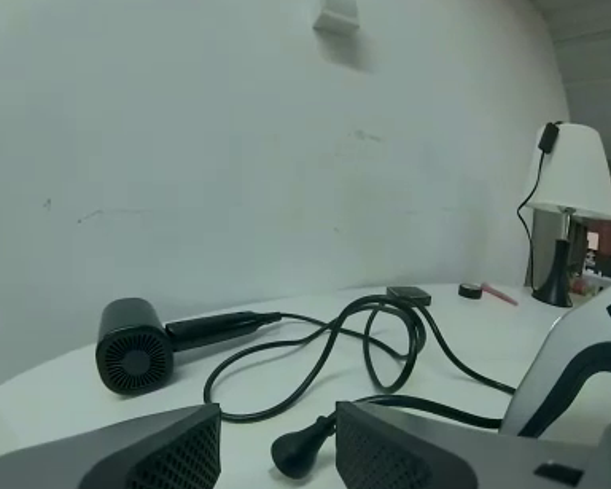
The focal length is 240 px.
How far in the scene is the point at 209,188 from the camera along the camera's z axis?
37.4 centimetres

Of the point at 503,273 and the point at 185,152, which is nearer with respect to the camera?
the point at 185,152

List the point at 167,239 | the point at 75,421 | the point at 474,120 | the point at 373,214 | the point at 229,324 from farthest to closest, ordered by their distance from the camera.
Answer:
the point at 474,120 → the point at 373,214 → the point at 167,239 → the point at 229,324 → the point at 75,421

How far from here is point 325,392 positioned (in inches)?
7.42

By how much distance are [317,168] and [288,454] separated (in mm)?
430

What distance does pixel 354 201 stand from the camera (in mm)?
483

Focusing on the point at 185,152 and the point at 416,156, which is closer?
the point at 185,152

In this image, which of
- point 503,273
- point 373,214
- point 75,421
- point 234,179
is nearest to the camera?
point 75,421

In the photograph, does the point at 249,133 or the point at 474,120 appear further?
the point at 474,120

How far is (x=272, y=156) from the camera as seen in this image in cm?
41.1

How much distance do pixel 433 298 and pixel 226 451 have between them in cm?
44.7

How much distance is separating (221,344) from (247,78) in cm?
42.9

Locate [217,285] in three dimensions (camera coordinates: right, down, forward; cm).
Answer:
(-15.2, 6.9, 38.9)

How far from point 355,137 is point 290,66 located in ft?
0.600

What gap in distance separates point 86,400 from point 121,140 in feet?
1.201

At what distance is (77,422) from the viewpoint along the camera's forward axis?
0.367ft

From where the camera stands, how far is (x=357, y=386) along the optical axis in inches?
7.79

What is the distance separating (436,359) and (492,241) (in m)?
0.690

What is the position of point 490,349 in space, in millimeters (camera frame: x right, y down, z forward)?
(242, 125, 252)

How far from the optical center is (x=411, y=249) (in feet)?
1.834

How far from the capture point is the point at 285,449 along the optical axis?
0.104 metres

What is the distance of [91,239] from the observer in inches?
11.88

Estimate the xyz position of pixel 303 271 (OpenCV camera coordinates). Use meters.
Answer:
(-0.004, 0.051, 0.451)
